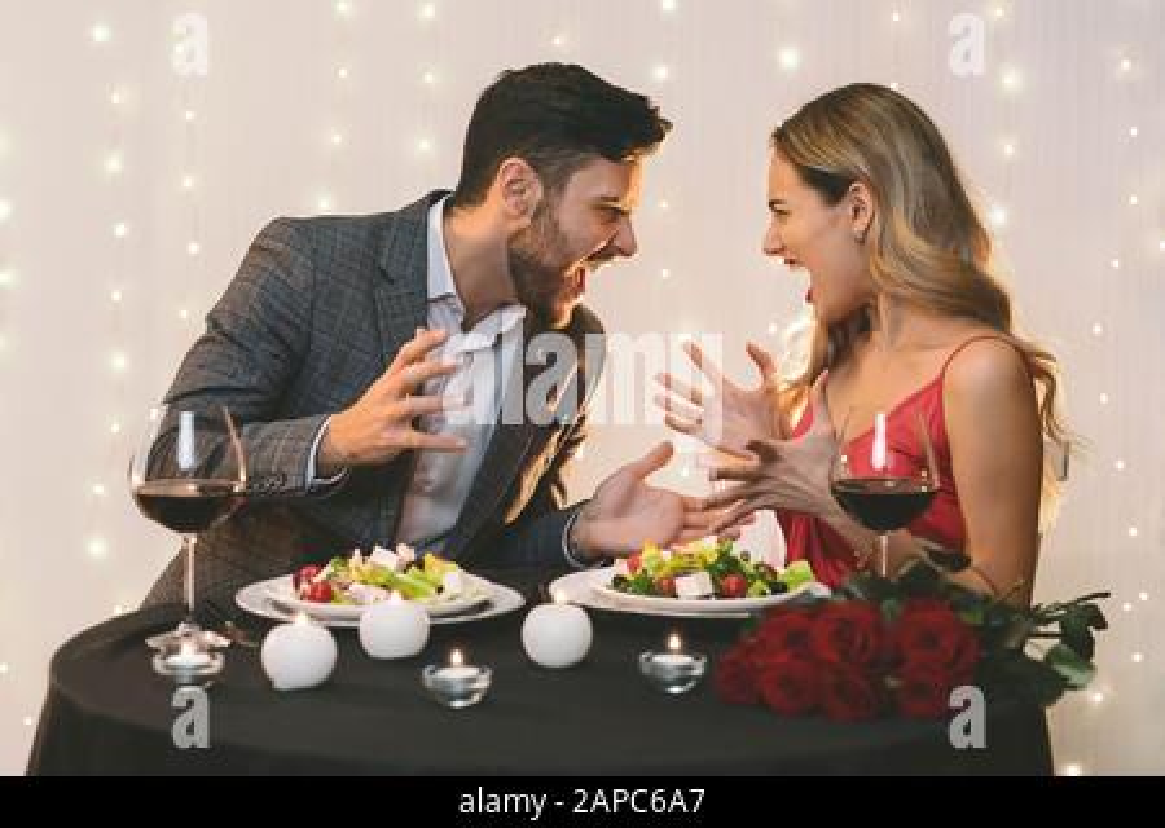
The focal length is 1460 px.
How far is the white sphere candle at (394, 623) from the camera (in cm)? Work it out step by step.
Edges: (358, 627), (431, 627)
Physical span ≈ 7.4 cm
Span in the image = 431 - 358 = 73 px
Distance = focal length · physical span / span in the image = 1460 · 7.4 / 73 = 148.0 cm
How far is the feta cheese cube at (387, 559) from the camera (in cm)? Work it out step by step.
Edges: (370, 554), (401, 564)
Physical span ≈ 3.8 cm
Span in the image = √((401 - 370)² + (564 - 554)²) = 33 px
Distance = focal length · physical span / span in the image = 1460 · 3.8 / 33 = 168.1 cm
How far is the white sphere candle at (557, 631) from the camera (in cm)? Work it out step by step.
Edges: (520, 635), (594, 635)
Physical span ≈ 7.4 cm
Span in the image = 594 - 520 = 74 px
Distance = focal length · physical span / span in the image = 1460 · 7.4 / 74 = 146.0 cm
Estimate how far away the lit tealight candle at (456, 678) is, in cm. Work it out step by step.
Edges: (425, 666), (481, 701)
Physical span ≈ 6.0 cm
Span in the image = √((481 - 425)² + (701 - 666)²) = 66 px
Distance = focal length · physical span / span in the image = 1460 · 6.0 / 66 = 132.7 cm
